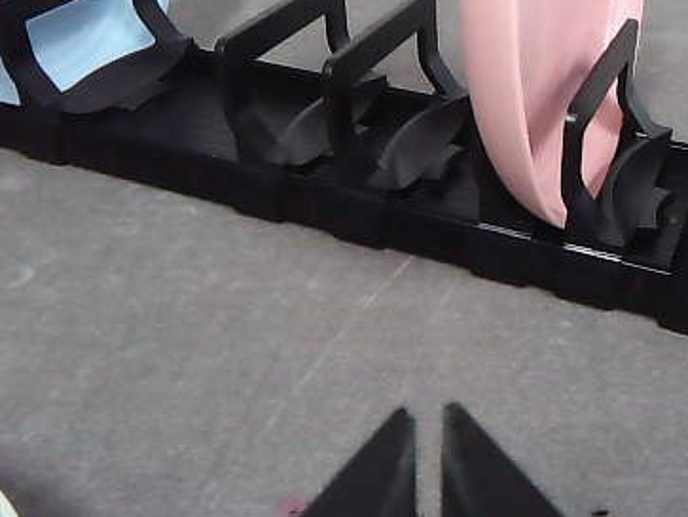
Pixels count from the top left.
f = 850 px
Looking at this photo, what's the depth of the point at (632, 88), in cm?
Maybe 38 centimetres.
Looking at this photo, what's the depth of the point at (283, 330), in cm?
Maybe 32 centimetres.
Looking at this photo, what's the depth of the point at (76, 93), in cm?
Maybe 44 centimetres.
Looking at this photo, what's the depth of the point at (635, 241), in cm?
Maybe 33 centimetres.
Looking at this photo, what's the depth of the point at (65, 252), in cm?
Maybe 37 centimetres.
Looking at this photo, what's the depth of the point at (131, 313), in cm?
Maybe 34 centimetres.
